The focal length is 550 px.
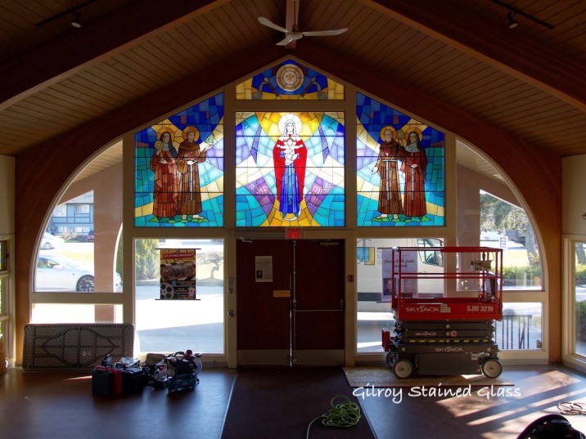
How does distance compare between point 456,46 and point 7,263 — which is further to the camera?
point 7,263

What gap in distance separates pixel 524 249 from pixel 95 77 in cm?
668

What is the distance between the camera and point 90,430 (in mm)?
5971

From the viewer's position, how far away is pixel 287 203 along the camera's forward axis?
8.48 m

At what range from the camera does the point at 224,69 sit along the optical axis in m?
8.49

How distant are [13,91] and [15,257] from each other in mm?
3325

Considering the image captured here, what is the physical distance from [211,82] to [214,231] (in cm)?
231

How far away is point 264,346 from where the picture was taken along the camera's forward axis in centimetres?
850

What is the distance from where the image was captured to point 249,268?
8.50 m

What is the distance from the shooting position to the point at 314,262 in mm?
8554

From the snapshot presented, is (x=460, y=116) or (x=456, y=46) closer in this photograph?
(x=456, y=46)

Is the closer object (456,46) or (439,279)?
(456,46)

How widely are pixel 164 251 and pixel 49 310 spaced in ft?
6.61

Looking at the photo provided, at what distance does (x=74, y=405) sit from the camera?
6.75m

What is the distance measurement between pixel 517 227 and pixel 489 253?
590 millimetres

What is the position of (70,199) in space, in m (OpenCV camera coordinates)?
(-3.42, -0.31, 8.48)

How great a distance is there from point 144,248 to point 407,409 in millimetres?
4527

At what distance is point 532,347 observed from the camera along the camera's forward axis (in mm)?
8489

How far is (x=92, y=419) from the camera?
629 cm

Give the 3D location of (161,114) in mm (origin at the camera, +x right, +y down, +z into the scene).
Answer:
(-2012, -1617, 8436)

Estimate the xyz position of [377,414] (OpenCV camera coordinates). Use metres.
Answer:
(0.99, 2.28, 6.43)
